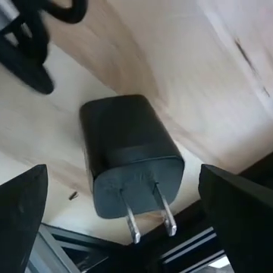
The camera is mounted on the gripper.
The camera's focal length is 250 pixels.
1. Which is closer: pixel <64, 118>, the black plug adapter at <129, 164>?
black plug adapter at <129, 164>
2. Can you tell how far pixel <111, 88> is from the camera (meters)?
0.102
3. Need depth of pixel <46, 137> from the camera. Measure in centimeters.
10.9
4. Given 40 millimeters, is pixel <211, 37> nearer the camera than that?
Nope
